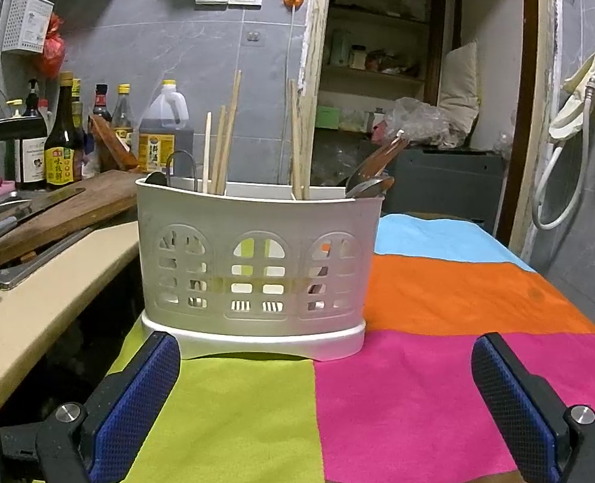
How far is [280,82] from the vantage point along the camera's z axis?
0.843m

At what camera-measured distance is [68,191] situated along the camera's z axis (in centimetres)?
58.6

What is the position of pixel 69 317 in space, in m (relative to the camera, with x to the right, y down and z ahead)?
(-0.215, 0.072, 0.292)

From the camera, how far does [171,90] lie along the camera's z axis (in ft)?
2.551

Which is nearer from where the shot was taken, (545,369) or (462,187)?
(545,369)

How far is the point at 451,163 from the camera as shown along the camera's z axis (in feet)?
4.215

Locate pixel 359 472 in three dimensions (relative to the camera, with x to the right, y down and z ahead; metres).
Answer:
(0.032, 0.129, 0.173)

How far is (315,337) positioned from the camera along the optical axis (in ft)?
0.896

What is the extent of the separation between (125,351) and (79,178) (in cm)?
62.9

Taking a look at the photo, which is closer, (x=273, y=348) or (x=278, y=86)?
(x=273, y=348)

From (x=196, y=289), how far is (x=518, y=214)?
1.076m

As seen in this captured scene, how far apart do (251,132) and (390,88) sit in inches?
60.05

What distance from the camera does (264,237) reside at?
0.242 meters

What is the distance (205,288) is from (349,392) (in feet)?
0.408

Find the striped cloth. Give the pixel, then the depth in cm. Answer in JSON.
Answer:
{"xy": [398, 401], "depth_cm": 23.4}

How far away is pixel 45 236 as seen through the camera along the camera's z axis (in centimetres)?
42.4

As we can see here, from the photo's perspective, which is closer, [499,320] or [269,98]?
[499,320]

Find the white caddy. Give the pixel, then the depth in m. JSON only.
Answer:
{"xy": [254, 272], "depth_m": 0.249}

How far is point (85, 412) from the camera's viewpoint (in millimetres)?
70
